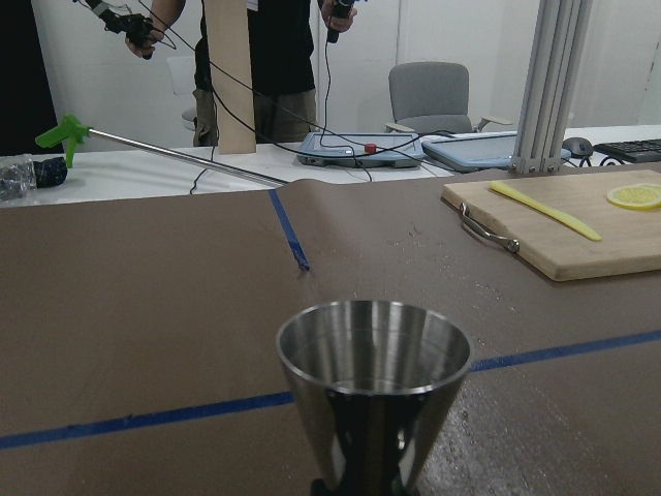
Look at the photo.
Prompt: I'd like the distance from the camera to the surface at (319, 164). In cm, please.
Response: 112.5 centimeters

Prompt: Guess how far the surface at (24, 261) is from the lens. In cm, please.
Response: 45.5 centimeters

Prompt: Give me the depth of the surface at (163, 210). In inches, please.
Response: 22.8 inches

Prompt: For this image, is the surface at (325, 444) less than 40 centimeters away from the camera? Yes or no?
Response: yes

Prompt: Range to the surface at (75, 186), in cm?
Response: 98.0 centimeters

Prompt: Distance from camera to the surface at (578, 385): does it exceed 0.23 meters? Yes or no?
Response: yes

